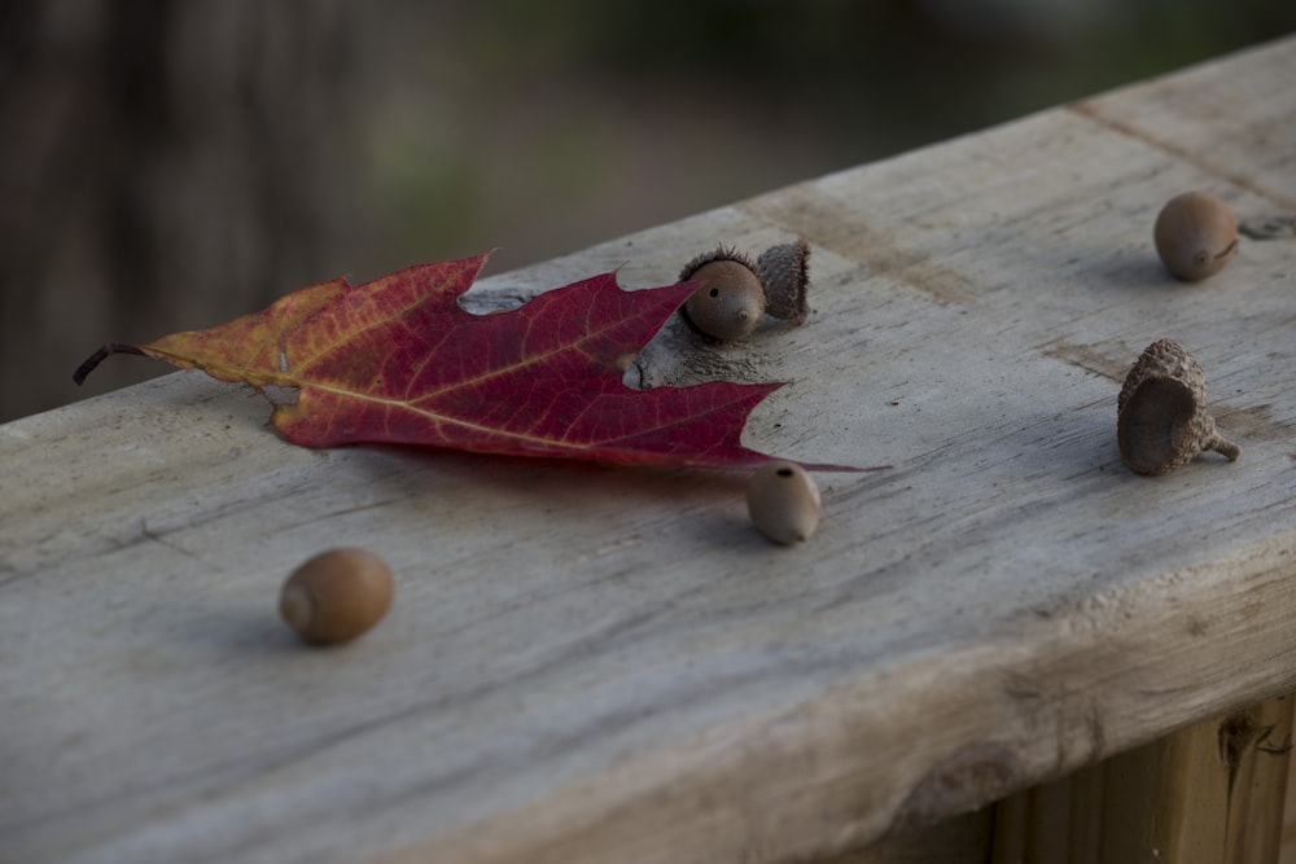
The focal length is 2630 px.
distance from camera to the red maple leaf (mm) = 314
